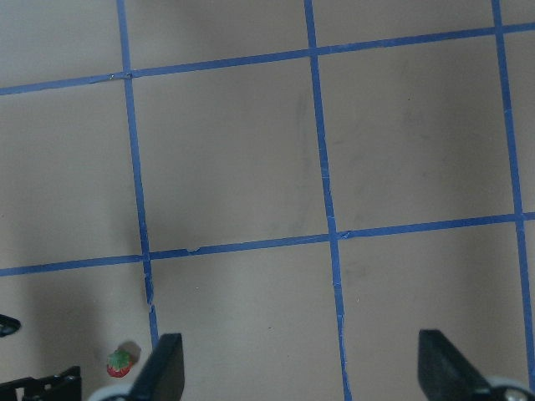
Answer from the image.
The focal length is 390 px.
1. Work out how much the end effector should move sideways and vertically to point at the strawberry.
7.9 inches left, then 6.8 inches down
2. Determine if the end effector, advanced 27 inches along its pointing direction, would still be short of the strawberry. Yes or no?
No
